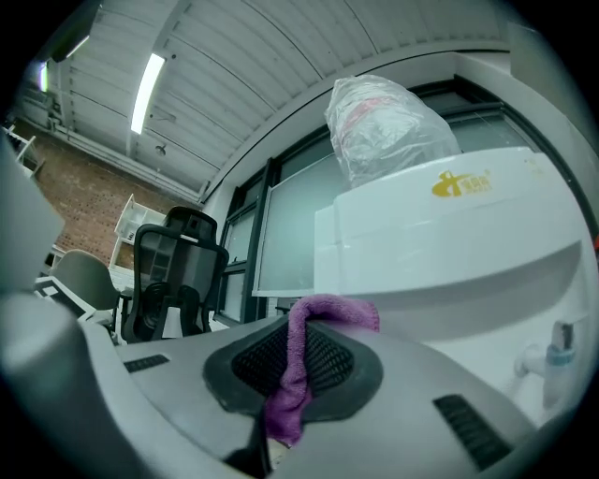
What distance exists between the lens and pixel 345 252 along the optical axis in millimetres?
116

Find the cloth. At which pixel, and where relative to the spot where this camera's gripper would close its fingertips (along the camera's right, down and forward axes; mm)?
(332, 312), offset (31, -4, -10)

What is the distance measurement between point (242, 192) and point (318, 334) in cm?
265.7

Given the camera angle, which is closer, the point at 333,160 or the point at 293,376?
the point at 293,376

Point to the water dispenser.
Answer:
[449,235]

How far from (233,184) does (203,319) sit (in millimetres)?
2261

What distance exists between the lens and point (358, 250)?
0.109m

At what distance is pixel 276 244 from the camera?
124.1 cm

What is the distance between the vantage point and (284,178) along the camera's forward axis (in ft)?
5.424

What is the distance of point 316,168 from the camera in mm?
1231

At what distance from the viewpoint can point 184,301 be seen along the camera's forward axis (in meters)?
0.581

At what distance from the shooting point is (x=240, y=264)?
143.2cm

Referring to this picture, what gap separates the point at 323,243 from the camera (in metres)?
0.135

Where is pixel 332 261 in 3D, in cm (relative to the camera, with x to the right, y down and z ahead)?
(2.9, 1.5, 12.2)

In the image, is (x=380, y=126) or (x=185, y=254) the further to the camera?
(x=185, y=254)

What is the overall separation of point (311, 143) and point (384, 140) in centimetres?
174.7

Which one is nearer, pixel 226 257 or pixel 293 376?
pixel 293 376

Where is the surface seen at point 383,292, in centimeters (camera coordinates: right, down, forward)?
(5.8, 3.3, 8.8)

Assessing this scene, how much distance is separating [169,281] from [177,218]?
12.68 inches
